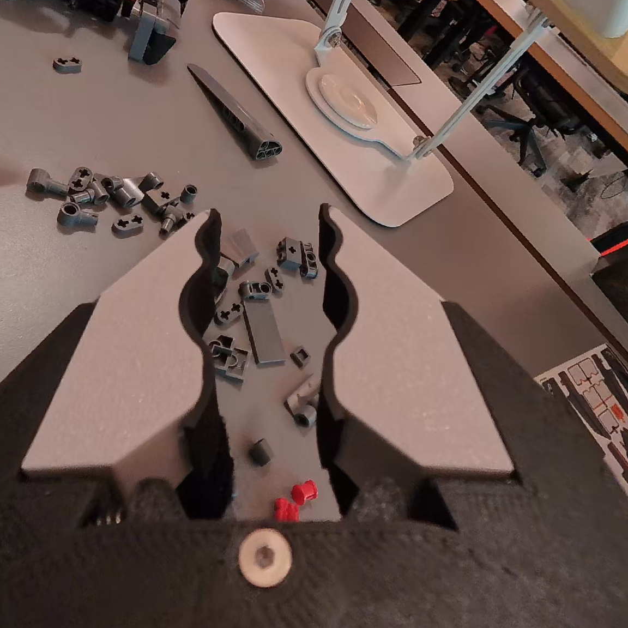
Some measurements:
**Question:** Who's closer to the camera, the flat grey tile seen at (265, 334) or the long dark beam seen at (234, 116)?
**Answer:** flat grey tile

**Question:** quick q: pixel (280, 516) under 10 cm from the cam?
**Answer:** No

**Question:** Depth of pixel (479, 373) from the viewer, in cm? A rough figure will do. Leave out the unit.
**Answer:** 8

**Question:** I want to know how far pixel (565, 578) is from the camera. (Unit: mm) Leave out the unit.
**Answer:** 60

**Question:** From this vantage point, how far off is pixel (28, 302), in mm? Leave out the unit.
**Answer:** 153

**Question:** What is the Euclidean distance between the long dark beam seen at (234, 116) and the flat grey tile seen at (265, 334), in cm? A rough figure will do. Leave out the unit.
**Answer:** 15

